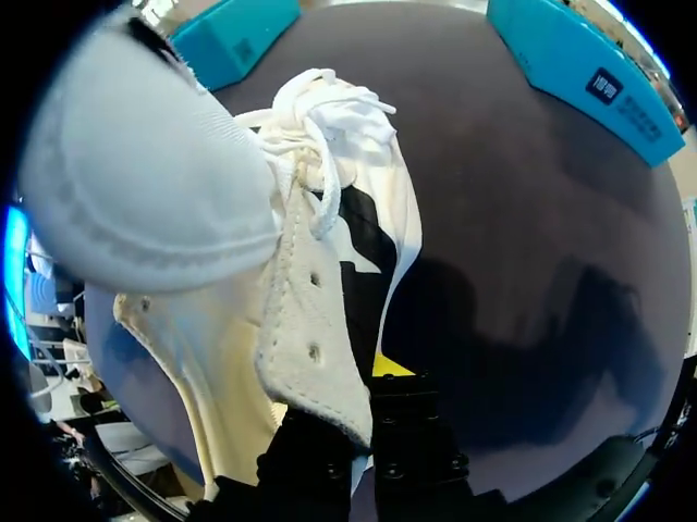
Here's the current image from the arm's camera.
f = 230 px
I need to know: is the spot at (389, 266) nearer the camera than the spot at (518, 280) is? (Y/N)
Y

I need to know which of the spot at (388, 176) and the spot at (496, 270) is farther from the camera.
the spot at (496, 270)

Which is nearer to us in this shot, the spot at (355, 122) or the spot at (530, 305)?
the spot at (355, 122)

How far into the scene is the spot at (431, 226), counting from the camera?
16.4 centimetres

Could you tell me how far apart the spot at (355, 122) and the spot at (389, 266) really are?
7.2 centimetres

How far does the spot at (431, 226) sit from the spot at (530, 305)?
10.4 centimetres

